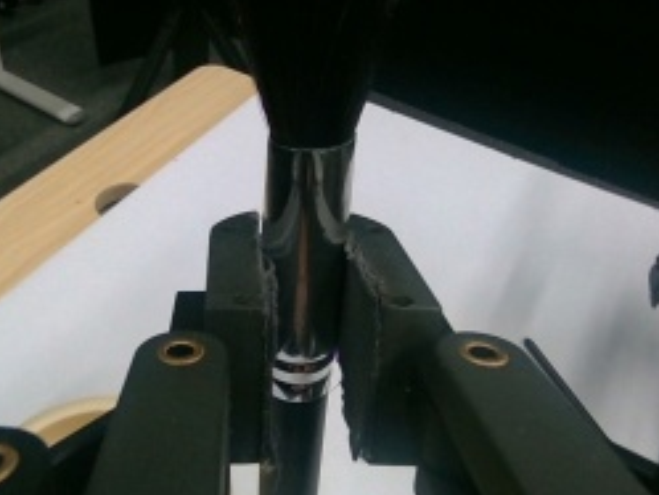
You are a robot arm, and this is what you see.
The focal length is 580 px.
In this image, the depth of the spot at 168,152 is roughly 52 cm.
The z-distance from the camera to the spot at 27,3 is 202 cm.
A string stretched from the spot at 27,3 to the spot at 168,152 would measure 198 cm.
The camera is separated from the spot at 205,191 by 46 cm.
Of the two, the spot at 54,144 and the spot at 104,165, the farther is the spot at 54,144.
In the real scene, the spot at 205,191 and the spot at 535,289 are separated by 26 cm, point to point.
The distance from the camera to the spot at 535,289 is 45 cm.
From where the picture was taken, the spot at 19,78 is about 168 cm away.
